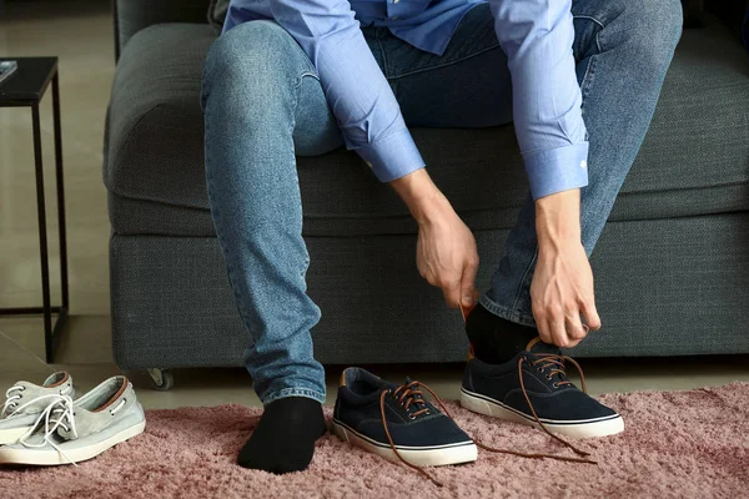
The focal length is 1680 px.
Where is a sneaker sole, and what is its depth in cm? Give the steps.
Location: (548, 423)
Edge pixels: (461, 402), (623, 431)
Apparent size = √((623 − 461)² + (431 − 402)²) = 165 px
True size ≈ 21.3 cm
Distance = focal length × true size ÷ apparent size = 1680 × 21.3 ÷ 165 = 216.9 cm
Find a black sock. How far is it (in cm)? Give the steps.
Location: (285, 436)
Edge pixels: (251, 468), (318, 403)
Apparent size = √((318 − 251)² + (468 − 403)²) = 93 px
True size ≈ 11.5 cm
Distance = focal length × true size ÷ apparent size = 1680 × 11.5 ÷ 93 = 207.7 cm
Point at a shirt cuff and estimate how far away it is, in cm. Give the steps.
Location: (392, 156)
Edge pixels: (362, 159), (420, 154)
Apparent size = √((420 − 362)² + (159 − 154)²) = 58 px
True size ≈ 7.4 cm
Distance = focal length × true size ÷ apparent size = 1680 × 7.4 ÷ 58 = 214.3 cm
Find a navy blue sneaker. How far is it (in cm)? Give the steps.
Location: (537, 394)
Edge pixels: (465, 372), (623, 422)
Apparent size = √((623 − 465)² + (422 − 372)²) = 166 px
True size ≈ 21.7 cm
Distance = focal length × true size ÷ apparent size = 1680 × 21.7 ÷ 166 = 219.6 cm
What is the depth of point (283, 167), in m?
2.07
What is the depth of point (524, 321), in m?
2.19
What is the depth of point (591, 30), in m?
2.19
